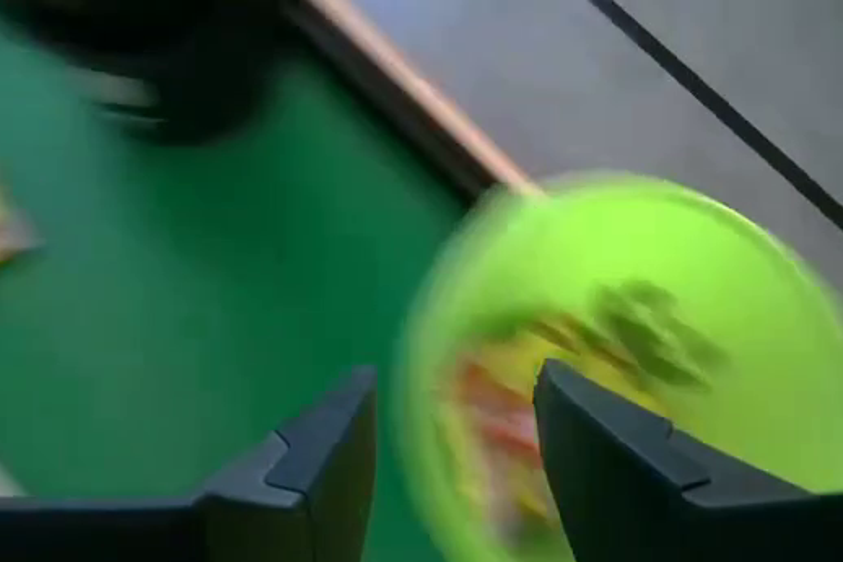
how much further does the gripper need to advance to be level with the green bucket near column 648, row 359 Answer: Something like 13.0 cm.
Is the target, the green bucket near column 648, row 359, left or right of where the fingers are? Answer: Looks like right.
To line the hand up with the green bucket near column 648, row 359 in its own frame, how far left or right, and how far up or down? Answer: You'd move 10.3 cm to the right and 6.3 cm down.
